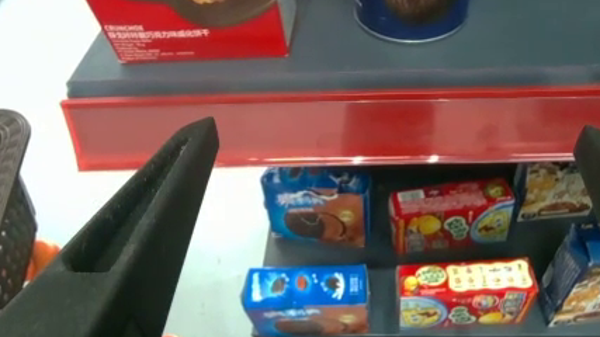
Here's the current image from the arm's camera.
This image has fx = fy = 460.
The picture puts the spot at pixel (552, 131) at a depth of 9 in.
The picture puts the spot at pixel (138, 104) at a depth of 10 in.
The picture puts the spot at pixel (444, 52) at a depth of 9 in.
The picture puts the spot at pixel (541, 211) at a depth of 22 in.
